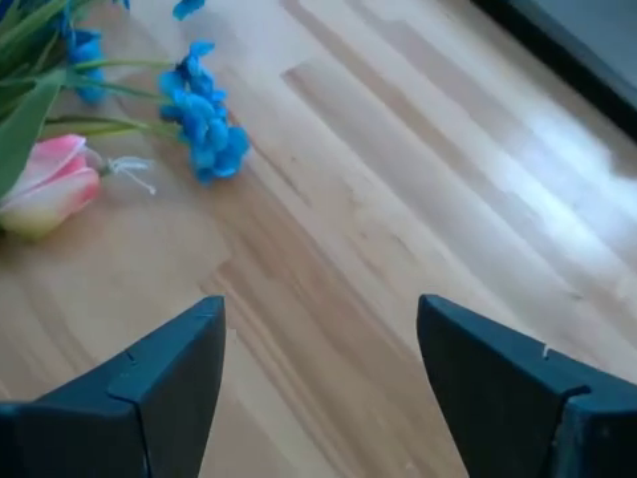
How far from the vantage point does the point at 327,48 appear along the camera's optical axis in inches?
11.13

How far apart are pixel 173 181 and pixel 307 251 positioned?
0.250 feet

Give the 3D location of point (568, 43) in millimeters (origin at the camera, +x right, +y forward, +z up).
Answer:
(182, 327, 143)

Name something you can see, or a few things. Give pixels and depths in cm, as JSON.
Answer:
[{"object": "pink tulip", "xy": [47, 187], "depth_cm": 16.6}]

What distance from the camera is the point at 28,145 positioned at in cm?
15.3

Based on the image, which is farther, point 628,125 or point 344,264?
point 628,125

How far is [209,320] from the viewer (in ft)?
0.289

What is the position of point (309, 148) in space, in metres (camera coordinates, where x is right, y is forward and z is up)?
(-0.005, 0.245, 0.051)

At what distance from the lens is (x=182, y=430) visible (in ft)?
0.244

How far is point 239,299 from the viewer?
198mm

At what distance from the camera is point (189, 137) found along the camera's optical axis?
207 mm

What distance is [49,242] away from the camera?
0.607 feet

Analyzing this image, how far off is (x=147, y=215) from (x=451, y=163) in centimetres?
17.8

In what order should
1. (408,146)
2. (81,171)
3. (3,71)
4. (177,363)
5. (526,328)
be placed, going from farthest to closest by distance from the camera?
(408,146)
(526,328)
(3,71)
(81,171)
(177,363)

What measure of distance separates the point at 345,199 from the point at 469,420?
163 millimetres

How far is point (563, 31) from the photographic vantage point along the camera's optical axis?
1.095ft

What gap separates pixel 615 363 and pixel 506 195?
10.7 cm

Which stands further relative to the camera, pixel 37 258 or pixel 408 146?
pixel 408 146
